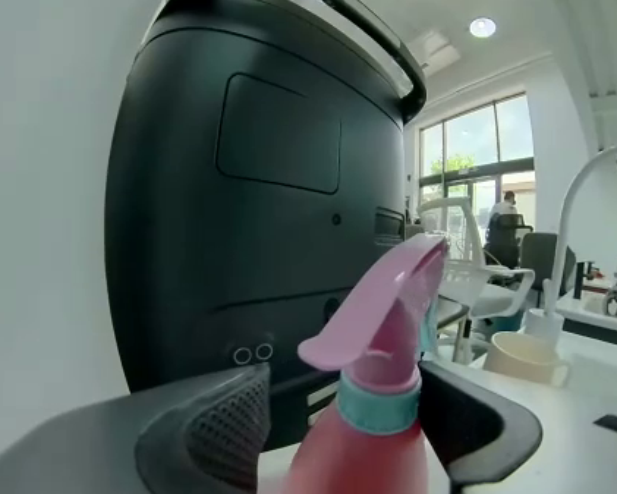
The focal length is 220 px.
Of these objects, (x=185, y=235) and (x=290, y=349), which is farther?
(x=290, y=349)

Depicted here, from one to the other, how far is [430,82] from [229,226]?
6784mm

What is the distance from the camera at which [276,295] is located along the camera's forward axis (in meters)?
0.257

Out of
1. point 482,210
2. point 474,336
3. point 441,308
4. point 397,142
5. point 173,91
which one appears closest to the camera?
point 173,91

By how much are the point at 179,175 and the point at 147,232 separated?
6.1cm

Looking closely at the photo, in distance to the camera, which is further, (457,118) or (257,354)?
(457,118)

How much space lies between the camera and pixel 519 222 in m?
1.727

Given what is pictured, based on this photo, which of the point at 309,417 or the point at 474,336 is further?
the point at 474,336

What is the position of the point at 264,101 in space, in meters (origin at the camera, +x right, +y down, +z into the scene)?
(-0.055, -0.167, 0.236)

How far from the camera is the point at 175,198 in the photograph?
0.200 m

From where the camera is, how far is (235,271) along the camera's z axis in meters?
0.231

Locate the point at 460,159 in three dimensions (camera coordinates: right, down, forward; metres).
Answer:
(3.800, -2.349, 4.672)

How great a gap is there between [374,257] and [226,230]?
23.6cm

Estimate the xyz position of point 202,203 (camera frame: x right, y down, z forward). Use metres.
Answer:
(-0.104, -0.044, 0.213)

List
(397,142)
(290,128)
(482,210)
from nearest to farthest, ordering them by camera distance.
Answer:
(290,128), (397,142), (482,210)

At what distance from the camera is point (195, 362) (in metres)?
0.211

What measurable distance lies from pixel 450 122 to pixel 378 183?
6.689m

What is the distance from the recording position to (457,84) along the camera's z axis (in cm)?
381.7

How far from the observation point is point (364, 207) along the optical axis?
0.335 metres

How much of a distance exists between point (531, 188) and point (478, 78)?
2.699 metres

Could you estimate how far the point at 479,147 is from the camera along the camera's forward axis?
13.707 ft

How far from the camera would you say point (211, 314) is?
0.722ft

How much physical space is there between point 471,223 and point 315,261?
86.2 centimetres
